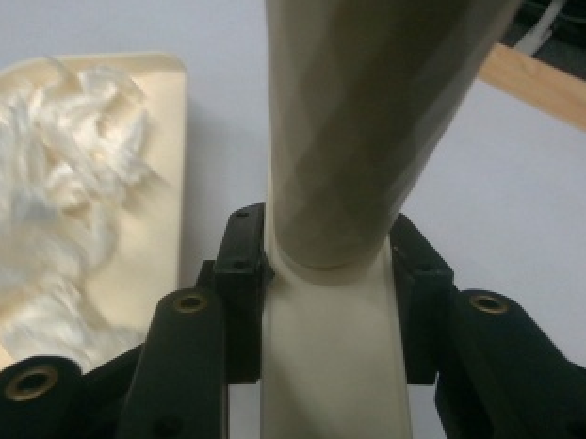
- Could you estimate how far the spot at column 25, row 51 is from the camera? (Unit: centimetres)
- 29.1 centimetres
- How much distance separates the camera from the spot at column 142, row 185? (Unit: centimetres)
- 20.4 centimetres
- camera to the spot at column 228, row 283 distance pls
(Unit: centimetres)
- 7.8 centimetres
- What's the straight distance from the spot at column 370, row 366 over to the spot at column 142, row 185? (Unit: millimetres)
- 164 millimetres
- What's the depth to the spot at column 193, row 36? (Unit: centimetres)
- 32.0 centimetres
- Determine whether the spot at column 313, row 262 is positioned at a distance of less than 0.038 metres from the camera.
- nope
